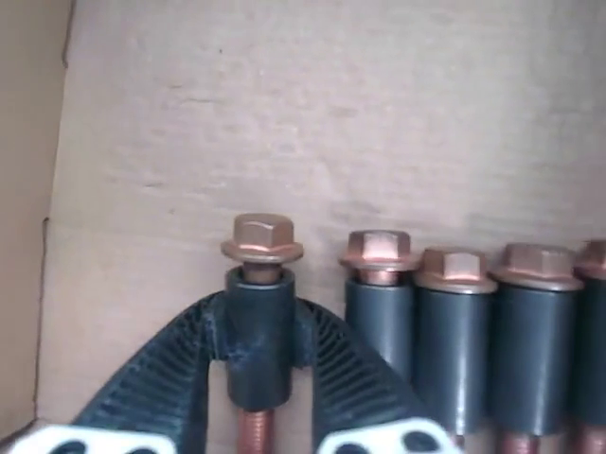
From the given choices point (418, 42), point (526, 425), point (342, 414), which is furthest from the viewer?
point (418, 42)

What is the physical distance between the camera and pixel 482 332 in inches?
4.57

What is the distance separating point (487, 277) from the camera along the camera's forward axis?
11.8 centimetres

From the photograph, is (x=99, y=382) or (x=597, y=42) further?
(x=99, y=382)

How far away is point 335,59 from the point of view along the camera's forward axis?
13.9 centimetres

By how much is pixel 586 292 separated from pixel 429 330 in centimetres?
4.0

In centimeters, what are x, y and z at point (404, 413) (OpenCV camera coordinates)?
(2.1, 3.7, 8.3)

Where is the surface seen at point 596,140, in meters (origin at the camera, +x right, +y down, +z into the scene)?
(0.087, -0.023, 0.126)

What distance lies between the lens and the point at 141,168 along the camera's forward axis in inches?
5.94

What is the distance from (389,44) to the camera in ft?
0.45

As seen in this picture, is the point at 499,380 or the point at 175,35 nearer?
the point at 499,380

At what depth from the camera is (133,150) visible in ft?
0.50

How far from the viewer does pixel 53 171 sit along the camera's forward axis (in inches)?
6.18

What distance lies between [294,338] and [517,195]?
0.08 meters

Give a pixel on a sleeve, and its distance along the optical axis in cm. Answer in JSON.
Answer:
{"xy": [258, 298], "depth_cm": 10.9}

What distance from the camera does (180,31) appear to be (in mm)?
149

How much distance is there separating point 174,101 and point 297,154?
4.7 cm

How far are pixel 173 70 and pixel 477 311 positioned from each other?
0.12m
